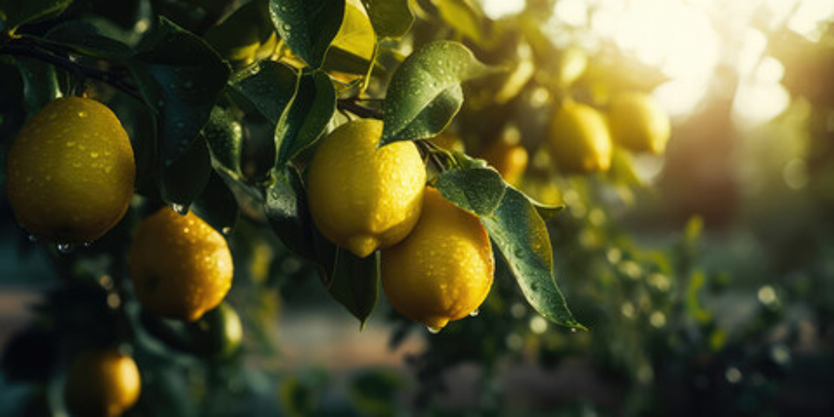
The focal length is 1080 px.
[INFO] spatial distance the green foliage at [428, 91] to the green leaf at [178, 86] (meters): 0.13
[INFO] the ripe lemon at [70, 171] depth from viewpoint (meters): 0.57
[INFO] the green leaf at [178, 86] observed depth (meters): 0.55
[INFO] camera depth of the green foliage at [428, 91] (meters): 0.58
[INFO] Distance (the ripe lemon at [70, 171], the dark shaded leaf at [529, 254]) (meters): 0.25
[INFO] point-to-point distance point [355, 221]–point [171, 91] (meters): 0.12
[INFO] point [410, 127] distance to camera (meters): 0.56
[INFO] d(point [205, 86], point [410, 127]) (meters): 0.11
